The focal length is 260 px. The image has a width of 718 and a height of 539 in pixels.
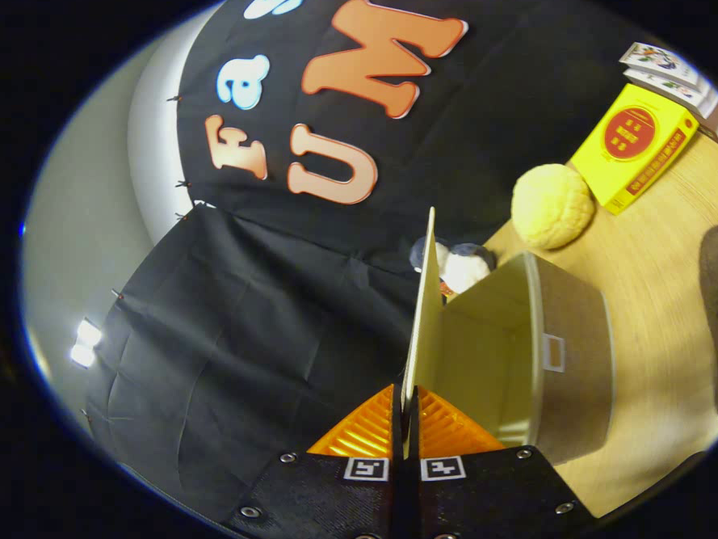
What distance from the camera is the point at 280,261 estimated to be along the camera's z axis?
108.6cm

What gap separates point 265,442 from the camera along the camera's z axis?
0.68 metres

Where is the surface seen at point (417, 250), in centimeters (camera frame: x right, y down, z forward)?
(13.5, -5.0, 60.8)

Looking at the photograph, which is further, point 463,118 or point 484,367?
point 463,118

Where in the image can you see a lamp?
(86, 343)

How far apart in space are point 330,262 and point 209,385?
0.74 m

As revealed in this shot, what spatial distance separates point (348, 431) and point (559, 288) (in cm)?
25.6

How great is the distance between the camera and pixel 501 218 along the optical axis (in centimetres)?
71.6

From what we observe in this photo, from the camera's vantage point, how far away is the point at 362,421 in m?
0.10

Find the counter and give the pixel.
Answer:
(658, 258)

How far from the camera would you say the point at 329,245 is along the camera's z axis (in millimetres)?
1138

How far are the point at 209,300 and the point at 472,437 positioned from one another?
1.08 m

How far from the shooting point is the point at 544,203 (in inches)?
12.98

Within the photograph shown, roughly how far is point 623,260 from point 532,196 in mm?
192

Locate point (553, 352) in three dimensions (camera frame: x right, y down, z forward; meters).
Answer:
(0.166, 0.084, 0.174)

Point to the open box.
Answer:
(528, 355)

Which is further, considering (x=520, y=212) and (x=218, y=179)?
(x=218, y=179)

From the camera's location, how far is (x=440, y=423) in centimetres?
9.2

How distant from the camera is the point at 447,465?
5.6cm

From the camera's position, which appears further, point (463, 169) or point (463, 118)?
point (463, 169)
